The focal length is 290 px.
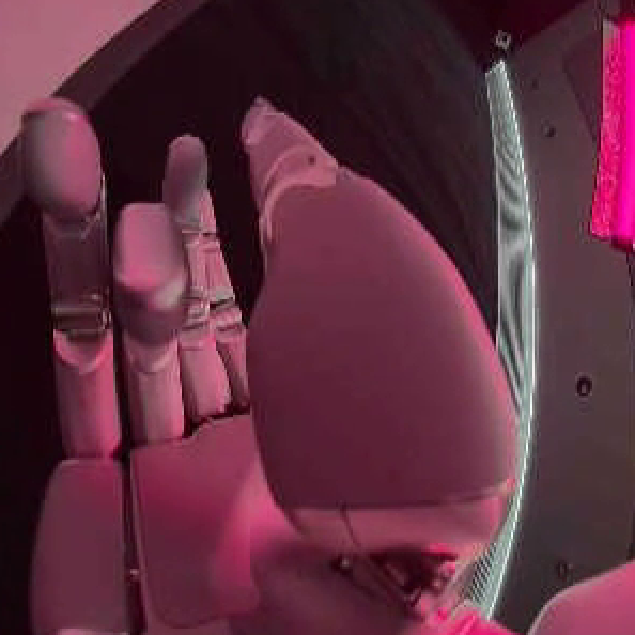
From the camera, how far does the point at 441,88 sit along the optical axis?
144.7cm

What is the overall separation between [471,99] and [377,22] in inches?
45.12

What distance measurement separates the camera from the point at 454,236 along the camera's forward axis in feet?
4.410

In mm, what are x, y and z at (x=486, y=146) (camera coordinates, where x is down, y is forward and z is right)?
(-979, 1861, 1349)

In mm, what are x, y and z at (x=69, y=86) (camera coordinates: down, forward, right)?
(-155, 154, -219)

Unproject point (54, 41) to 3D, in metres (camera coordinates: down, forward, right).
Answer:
(-0.149, 0.104, -0.186)

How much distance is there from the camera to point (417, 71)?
128.6 cm

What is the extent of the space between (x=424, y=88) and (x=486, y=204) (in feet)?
2.591

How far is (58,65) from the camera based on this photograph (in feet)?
0.403

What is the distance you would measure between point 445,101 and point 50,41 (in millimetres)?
1906

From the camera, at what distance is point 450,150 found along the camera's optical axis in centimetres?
141.4

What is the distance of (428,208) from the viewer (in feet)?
3.942

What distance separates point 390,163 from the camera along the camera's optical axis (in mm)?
1046

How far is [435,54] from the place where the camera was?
1472 mm

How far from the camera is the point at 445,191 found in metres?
1.323
